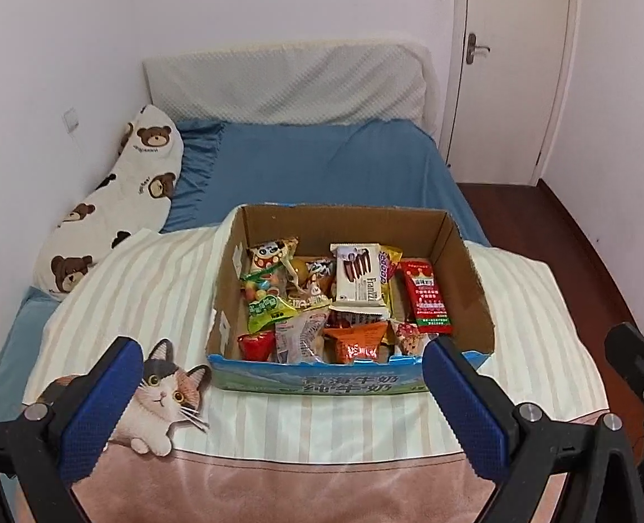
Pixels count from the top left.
So how far away from us is the shut door near (511,44) in this picture? No need to be exact.

149 cm

Is the distance from the camera to the white wafer pack near (355,272) greater than the distance to the bear-print pillow near (111,206)?

no

the orange packet near (355,339) further than 31 cm from cam

yes

So how far away from us is the spot at (8,69) in this picture? No need to be exact.

58 cm

